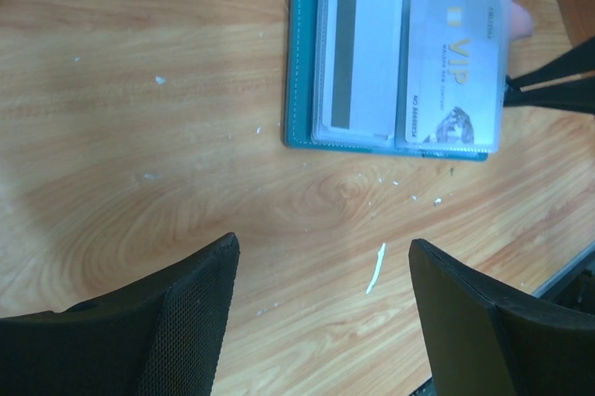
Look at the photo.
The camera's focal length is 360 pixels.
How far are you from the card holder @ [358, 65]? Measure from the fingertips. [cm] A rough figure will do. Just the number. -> 10
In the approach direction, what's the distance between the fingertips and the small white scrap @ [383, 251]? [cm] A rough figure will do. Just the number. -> 4
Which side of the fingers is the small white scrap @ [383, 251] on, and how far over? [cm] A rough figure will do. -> 4 right
